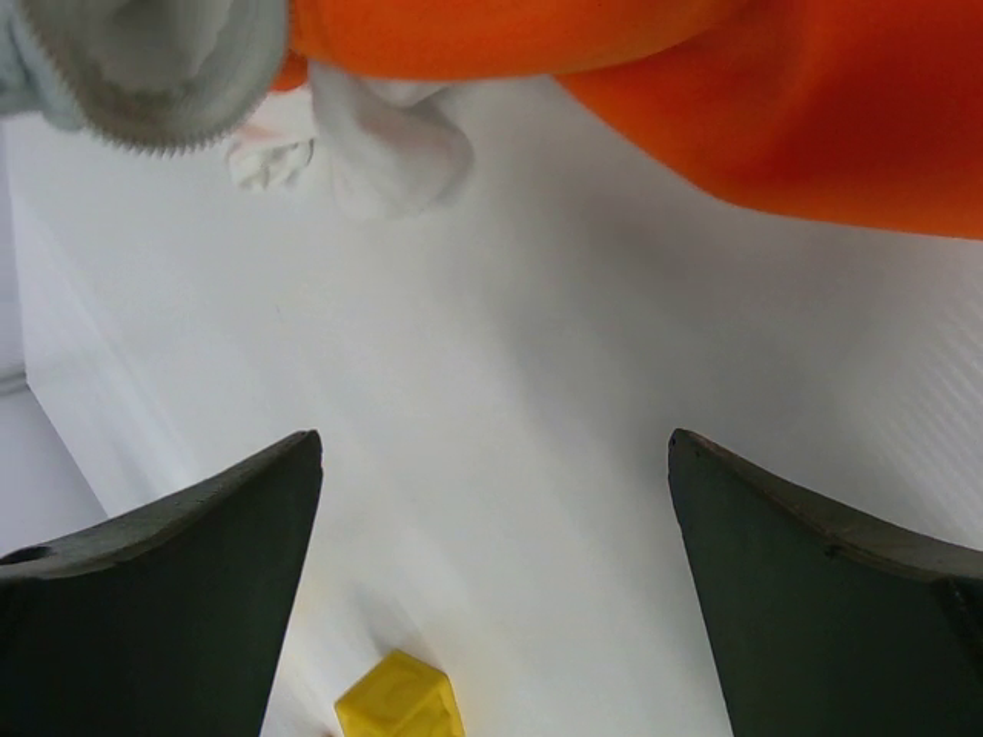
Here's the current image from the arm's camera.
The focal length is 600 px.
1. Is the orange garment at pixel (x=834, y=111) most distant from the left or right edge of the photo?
left
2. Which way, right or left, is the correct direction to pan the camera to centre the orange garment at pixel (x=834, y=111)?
right
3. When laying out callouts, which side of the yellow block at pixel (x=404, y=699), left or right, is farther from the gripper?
left
